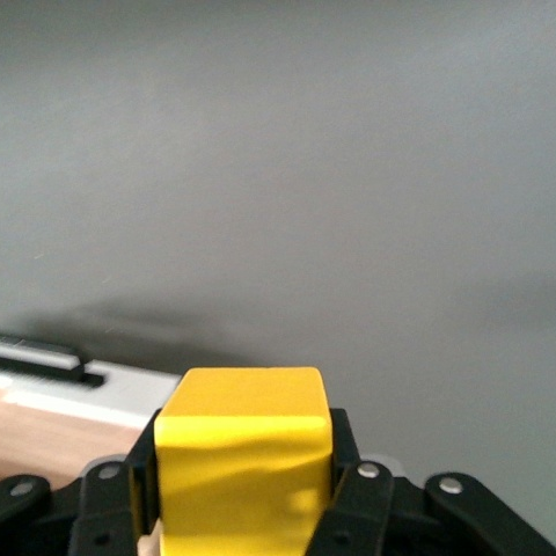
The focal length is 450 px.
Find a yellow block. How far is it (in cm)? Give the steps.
Position in the image: (242, 434)
Opposite edges: (158, 461), (329, 461)
Size in the image = 329 - 158 = 171 px
True size ≈ 4.5 cm
Depth = focal length · true size / size in the image = 450 · 4.5 / 171 = 11.8 cm
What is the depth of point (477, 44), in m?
0.44
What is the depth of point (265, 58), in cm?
46.3
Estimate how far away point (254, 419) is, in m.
0.12
